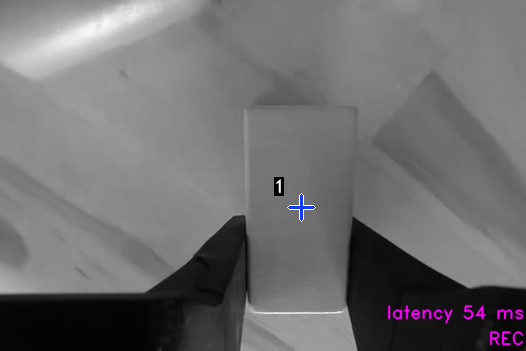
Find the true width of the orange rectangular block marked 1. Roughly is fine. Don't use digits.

twenty-eight millimetres

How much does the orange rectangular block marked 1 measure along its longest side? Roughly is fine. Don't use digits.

fifty-eight millimetres

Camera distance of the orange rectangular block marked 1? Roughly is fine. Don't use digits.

eighty-four millimetres

